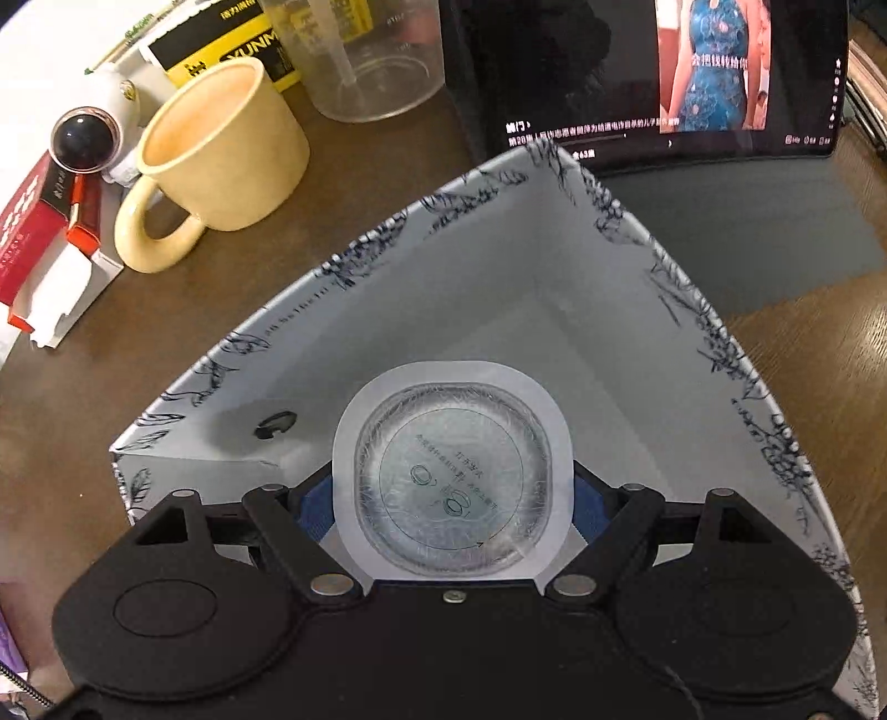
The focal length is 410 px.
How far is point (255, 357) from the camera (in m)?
0.099
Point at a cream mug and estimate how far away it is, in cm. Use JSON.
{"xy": [216, 155], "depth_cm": 16.7}
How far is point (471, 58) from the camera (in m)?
0.145
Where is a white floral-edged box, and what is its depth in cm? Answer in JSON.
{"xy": [555, 310], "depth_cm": 17.1}
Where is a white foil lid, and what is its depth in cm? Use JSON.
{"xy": [452, 482], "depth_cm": 12.9}
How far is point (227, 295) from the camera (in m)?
0.213
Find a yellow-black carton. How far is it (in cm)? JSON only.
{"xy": [222, 50], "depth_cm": 18.7}
